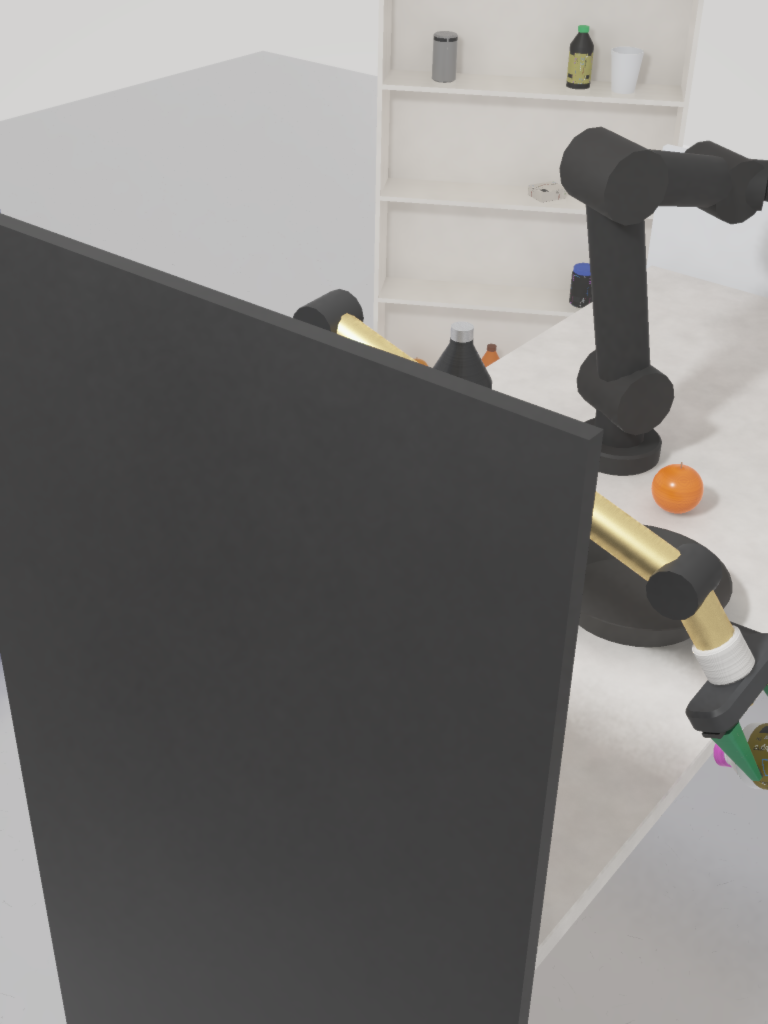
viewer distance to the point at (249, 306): 1.07 m
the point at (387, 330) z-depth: 4.06 m
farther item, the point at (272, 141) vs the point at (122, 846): the point at (272, 141)
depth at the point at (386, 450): 1.02 m
